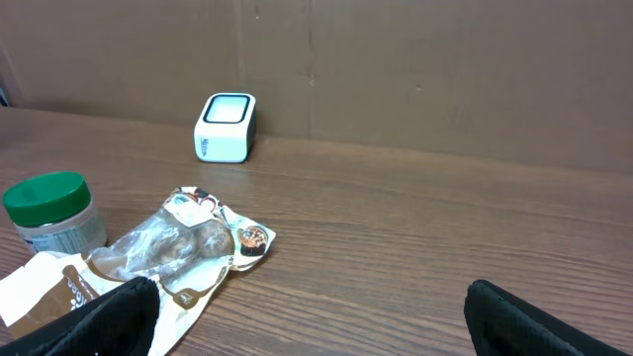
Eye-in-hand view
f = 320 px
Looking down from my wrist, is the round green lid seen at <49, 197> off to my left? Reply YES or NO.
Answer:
YES
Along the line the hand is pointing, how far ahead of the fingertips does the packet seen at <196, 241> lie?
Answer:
That'd be 7.8 in.
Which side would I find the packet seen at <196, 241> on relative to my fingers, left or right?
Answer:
Left, that's it.
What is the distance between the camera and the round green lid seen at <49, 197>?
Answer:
11.8 in from the camera.
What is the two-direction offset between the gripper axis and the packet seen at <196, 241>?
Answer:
Aligning the claw with the packet seen at <196, 241> in the gripper's own frame takes 4.8 in to the left and 4.9 in down.
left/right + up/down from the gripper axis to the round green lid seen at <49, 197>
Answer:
Move 9.9 in to the left and 2.8 in down.
